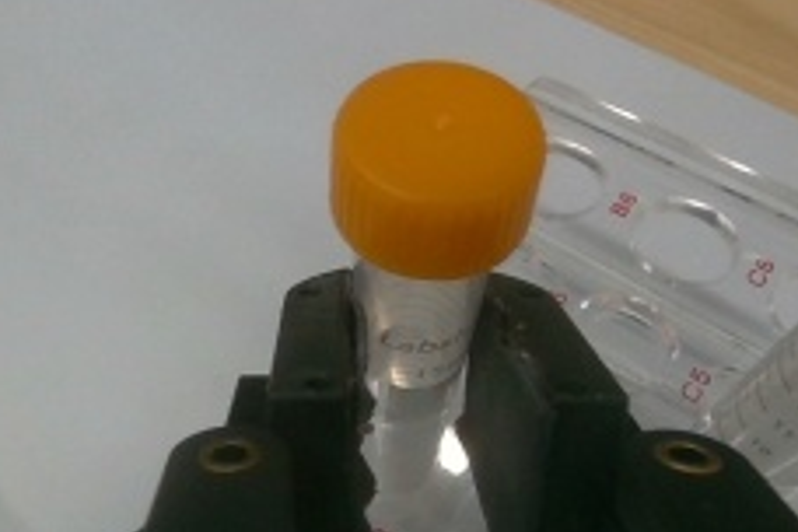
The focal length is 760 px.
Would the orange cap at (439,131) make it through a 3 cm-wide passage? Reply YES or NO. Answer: YES
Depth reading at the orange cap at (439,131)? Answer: ~6.2 cm
